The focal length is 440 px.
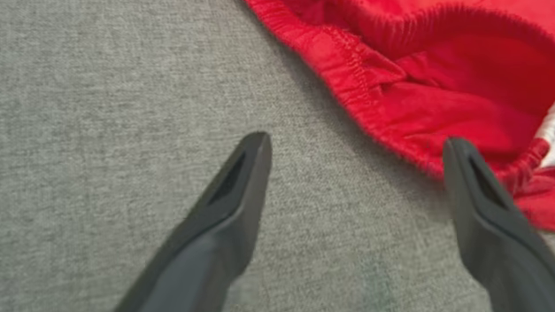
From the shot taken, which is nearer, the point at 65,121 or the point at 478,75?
the point at 65,121

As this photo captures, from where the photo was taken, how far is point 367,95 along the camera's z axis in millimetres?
150

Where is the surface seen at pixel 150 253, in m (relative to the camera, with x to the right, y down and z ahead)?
(-0.032, 0.025, 0.117)

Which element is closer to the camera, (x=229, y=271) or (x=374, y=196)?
(x=229, y=271)

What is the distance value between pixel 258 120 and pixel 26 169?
0.064 meters

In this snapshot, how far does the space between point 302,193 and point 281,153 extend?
0.015 m

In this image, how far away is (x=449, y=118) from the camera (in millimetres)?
151

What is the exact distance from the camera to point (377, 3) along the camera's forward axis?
0.563 ft

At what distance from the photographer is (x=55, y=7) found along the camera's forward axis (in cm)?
14.9

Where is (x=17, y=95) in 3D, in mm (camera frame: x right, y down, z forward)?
(-73, -17, 130)

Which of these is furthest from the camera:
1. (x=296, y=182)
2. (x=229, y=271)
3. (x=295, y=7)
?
(x=295, y=7)

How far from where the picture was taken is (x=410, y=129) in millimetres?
151

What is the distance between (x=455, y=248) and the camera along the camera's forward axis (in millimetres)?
136

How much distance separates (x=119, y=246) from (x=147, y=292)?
49 millimetres

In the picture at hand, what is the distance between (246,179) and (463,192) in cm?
4.6

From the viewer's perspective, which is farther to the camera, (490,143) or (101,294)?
(490,143)

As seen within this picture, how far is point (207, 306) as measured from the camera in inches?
3.01

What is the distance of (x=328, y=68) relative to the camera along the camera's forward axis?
0.488 feet

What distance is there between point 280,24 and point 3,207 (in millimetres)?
102

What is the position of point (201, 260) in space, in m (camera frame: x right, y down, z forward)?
(-0.013, 0.018, 0.077)

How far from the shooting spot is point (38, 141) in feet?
0.410

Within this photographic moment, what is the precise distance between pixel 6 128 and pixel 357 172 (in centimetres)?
10.1

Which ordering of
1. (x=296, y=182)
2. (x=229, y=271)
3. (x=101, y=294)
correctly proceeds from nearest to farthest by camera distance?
1. (x=229, y=271)
2. (x=101, y=294)
3. (x=296, y=182)
